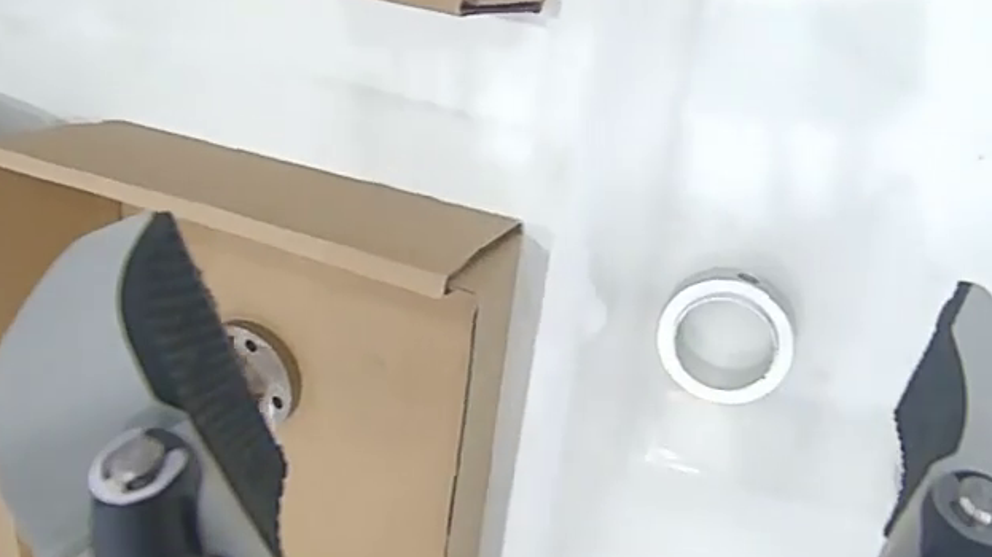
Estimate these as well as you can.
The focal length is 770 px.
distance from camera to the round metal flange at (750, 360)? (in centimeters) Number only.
29.0
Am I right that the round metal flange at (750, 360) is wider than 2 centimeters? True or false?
true
